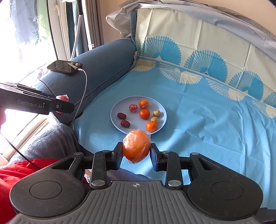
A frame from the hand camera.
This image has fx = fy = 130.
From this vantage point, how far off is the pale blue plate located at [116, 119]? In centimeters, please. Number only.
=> 46.0
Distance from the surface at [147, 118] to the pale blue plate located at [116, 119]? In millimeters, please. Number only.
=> 114
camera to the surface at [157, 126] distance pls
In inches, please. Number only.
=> 17.0
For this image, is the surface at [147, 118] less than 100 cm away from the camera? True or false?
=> True.
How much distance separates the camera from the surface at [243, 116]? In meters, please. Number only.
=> 0.467
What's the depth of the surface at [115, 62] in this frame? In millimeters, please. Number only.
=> 623
